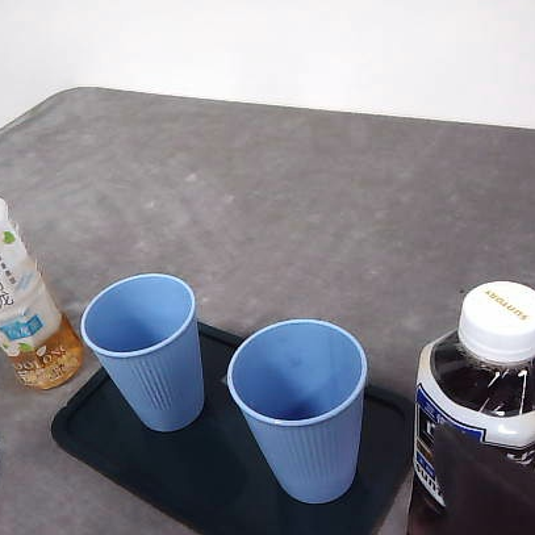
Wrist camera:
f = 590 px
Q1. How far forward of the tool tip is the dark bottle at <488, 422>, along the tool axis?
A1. 100 millimeters

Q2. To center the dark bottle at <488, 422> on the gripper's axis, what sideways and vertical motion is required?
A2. 109 millimeters right, 59 millimeters down

